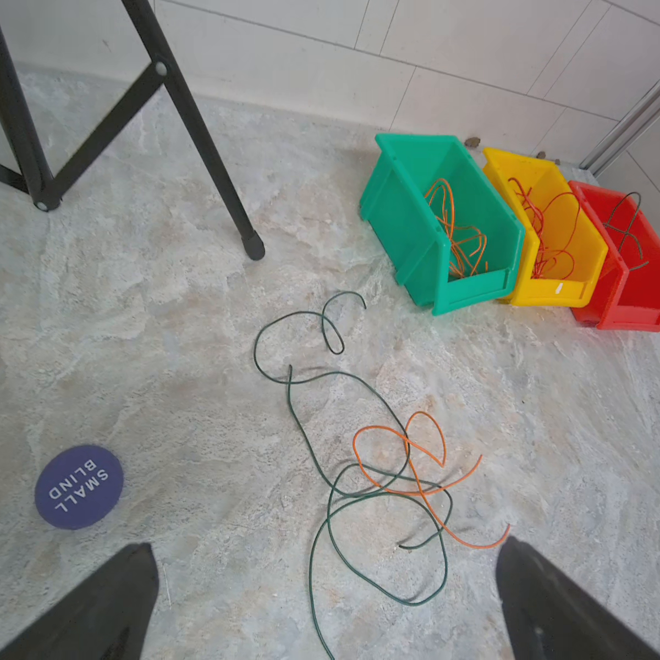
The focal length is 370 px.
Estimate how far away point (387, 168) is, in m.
0.380
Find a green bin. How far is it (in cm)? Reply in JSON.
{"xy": [418, 159], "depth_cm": 42.1}
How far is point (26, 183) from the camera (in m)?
0.280
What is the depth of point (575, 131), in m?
0.660
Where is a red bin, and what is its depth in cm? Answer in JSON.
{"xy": [642, 282], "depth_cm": 48.4}
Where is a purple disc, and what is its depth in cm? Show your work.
Position in the image: (81, 479)
Edge pixels: (51, 460), (106, 514)
Size in pixels = √((106 − 51)² + (514 − 460)²) = 77 px
Actual size ≈ 4.7 cm
Depth = focal length × actual size / size in pixels = 370 × 4.7 / 77 = 22.6 cm
